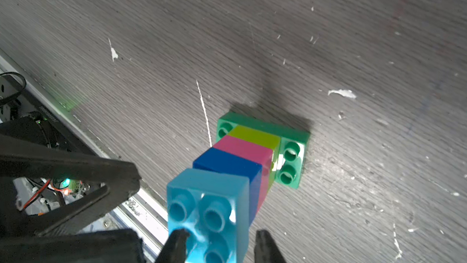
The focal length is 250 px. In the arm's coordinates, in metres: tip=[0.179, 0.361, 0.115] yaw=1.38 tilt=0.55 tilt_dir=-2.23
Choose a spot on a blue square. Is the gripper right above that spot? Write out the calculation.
Blue square: pixel (216, 160)
Where the gripper would land: (232, 232)
Gap right in the picture: about -0.024 m
Gap up in the picture: about 0.012 m
Picture right, in the arm's axes = (cos(yaw), sin(yaw)) = (cos(1.38), sin(1.38)) = (0.190, 0.982)
Picture up, in the arm's axes = (-sin(yaw), cos(yaw)) = (-0.982, 0.190)
Move = gap right * picture right + gap up * picture up = -0.024 * (0.190, 0.982) + 0.012 * (-0.982, 0.190) = (-0.016, -0.021) m
Goal = tip + move = (0.179, 0.361) + (-0.016, -0.021) = (0.163, 0.340) m
Distance to move = sqrt((-0.016)^2 + (-0.021)^2) = 0.026 m
Lined up (within 0.02 m)? 0.026 >= 0.02, so no
